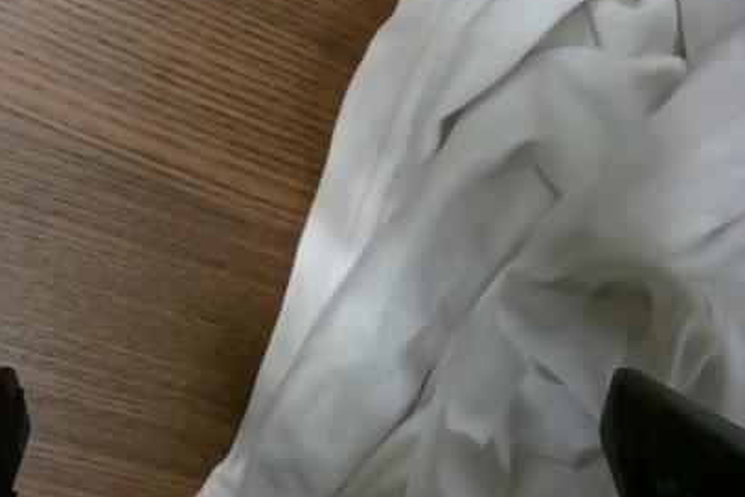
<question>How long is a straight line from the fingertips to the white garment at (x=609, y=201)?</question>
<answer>10.8 centimetres</answer>
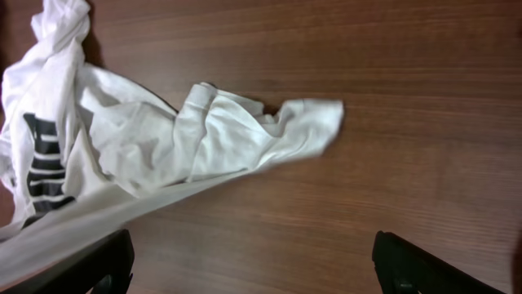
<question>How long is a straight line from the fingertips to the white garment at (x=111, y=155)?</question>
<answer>34.5 centimetres</answer>
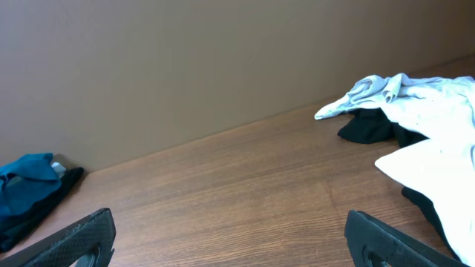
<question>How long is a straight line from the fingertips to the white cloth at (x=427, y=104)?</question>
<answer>41.9 centimetres</answer>
